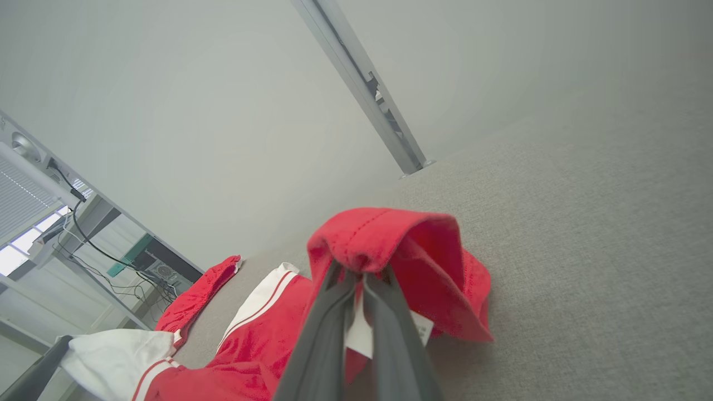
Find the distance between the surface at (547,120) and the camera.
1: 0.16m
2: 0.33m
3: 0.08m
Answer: 2
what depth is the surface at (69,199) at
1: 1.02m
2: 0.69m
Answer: 1
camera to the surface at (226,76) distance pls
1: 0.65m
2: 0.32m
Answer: 1
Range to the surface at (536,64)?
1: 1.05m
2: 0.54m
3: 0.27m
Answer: 2
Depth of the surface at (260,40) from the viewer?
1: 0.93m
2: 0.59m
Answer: 2
